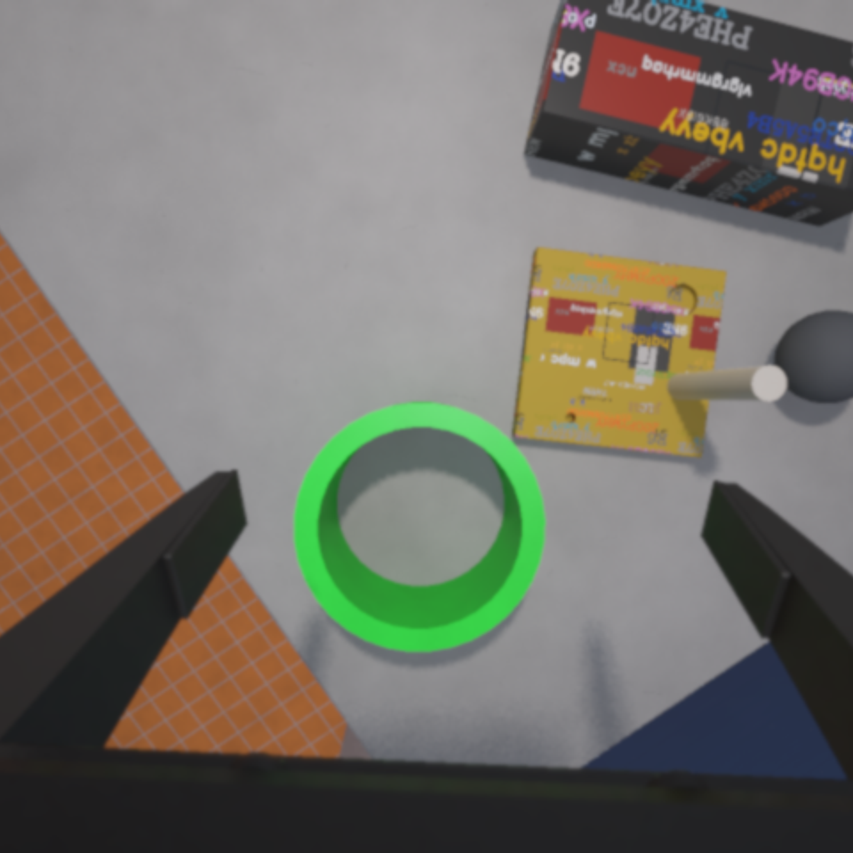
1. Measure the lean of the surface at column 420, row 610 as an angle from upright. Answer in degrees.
0°
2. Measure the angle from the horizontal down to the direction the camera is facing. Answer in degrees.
87°
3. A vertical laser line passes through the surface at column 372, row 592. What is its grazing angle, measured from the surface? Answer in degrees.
0°
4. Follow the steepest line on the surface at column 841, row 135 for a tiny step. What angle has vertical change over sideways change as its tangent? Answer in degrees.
0°
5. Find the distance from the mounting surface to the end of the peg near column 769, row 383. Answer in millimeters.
64 mm
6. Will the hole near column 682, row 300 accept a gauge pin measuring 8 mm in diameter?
yes
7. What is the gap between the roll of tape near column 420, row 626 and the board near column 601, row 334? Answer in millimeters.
5 mm
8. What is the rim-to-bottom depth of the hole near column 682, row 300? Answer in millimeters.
4 mm
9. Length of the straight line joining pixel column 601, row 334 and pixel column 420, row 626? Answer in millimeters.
143 mm
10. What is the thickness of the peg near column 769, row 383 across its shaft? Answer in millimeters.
12 mm
